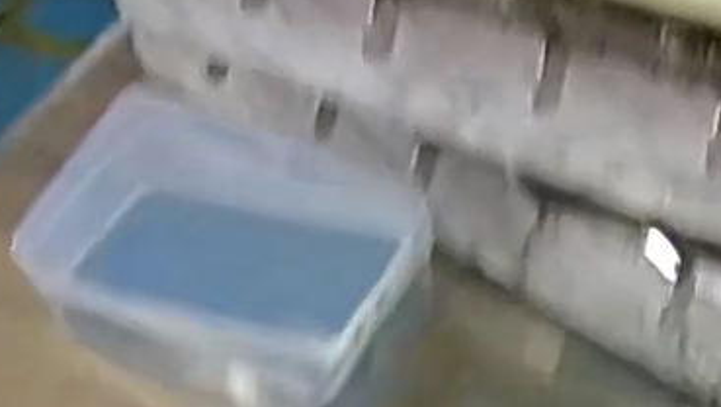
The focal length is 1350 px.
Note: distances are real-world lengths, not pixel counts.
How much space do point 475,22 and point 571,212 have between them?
0.411 feet

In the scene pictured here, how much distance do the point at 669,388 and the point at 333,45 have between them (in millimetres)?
234

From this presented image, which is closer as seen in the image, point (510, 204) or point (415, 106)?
point (415, 106)

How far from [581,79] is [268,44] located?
16.2cm

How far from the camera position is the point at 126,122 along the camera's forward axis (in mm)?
683

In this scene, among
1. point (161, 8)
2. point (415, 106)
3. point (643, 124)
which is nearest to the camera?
point (643, 124)

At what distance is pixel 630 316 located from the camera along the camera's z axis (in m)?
0.639

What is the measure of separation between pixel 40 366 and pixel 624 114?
32.5 cm

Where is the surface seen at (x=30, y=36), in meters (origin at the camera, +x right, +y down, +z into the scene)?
(-0.494, -0.251, 2.062)

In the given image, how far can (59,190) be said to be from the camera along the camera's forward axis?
0.677 m

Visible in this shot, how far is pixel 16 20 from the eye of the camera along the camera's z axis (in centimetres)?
207.9

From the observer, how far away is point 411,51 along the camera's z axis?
1.827ft

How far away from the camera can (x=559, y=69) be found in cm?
50.9

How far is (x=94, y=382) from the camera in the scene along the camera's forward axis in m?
0.665

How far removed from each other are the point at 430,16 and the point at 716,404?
0.223 metres

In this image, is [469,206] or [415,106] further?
[469,206]

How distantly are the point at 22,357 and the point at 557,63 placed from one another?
32.5 centimetres

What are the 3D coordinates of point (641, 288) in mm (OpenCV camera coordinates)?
(130, 39, 615)

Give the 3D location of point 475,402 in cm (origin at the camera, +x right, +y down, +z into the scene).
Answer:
(5.5, 9.4, 63.7)

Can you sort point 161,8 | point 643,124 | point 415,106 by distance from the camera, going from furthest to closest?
point 161,8 > point 415,106 > point 643,124

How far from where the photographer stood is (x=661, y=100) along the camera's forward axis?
0.497 metres

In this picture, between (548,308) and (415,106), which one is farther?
(548,308)

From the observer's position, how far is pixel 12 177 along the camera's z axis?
30.71 inches
